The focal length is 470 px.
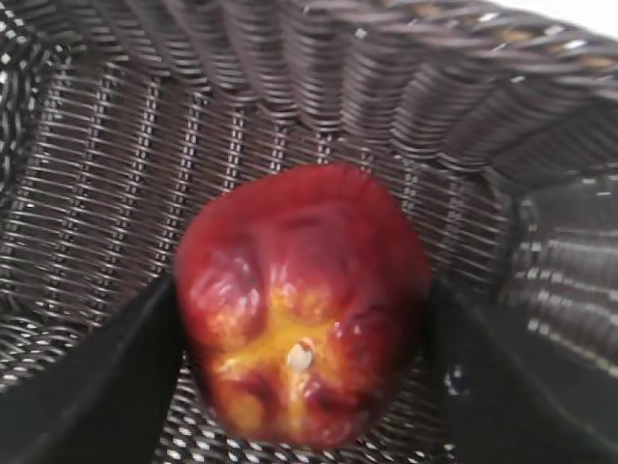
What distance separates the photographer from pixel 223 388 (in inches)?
3.82

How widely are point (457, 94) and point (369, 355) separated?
8.4 cm

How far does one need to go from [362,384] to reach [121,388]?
0.045 meters

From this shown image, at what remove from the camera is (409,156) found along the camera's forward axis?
190 mm

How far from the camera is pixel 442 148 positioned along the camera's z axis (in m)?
0.179

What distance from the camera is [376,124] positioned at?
0.176 m

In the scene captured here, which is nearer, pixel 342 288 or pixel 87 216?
pixel 342 288

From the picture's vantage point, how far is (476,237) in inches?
7.71

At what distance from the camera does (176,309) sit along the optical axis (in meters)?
0.109

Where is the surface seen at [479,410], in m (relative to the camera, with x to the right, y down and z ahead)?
(0.033, 0.039, 0.095)

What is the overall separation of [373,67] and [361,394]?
9.2 centimetres

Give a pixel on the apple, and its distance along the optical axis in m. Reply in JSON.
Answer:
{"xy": [304, 304], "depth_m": 0.092}

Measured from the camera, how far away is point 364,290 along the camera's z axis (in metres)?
0.096

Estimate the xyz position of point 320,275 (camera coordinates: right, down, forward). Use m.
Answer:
(0.002, 0.012, 0.092)

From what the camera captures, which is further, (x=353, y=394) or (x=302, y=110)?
(x=302, y=110)

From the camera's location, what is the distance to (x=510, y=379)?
82 mm

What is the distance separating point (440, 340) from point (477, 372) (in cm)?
1.7

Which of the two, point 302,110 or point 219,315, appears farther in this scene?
point 302,110
